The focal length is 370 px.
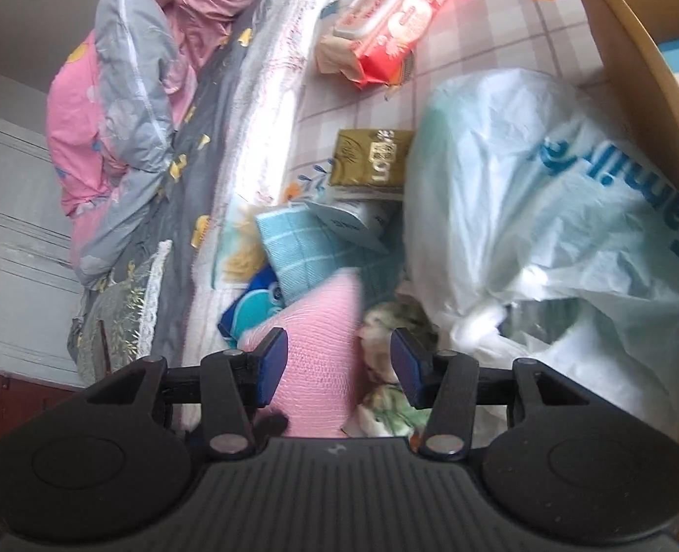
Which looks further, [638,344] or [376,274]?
[376,274]

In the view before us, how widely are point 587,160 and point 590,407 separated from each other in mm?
106

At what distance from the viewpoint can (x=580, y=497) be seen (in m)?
0.041

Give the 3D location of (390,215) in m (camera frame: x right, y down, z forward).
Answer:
(0.041, -0.049, 0.296)

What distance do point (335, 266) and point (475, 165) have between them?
0.622 ft

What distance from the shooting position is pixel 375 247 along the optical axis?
30.6 cm

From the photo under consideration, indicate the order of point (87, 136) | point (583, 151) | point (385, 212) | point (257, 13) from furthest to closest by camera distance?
point (87, 136) → point (257, 13) → point (385, 212) → point (583, 151)

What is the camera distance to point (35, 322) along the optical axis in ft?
6.494

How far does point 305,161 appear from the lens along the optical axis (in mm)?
430

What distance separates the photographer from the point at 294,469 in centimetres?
5.4

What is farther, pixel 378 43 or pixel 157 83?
pixel 157 83

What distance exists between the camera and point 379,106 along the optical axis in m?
0.373

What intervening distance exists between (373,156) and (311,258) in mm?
109

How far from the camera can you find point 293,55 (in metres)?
0.479

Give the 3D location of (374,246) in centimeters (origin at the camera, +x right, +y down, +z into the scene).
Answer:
(3.0, -2.4, 30.6)

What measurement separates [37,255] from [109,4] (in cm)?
228.3

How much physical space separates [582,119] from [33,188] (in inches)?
121.86

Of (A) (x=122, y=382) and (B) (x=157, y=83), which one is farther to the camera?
(B) (x=157, y=83)

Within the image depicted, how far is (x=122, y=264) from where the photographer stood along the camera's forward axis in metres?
0.937

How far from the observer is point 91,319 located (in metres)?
0.772

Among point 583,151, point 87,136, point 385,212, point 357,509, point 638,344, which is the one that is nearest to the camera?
point 357,509

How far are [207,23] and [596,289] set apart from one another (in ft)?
3.601

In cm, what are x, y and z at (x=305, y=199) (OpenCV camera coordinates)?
(-4.0, -8.8, 41.7)
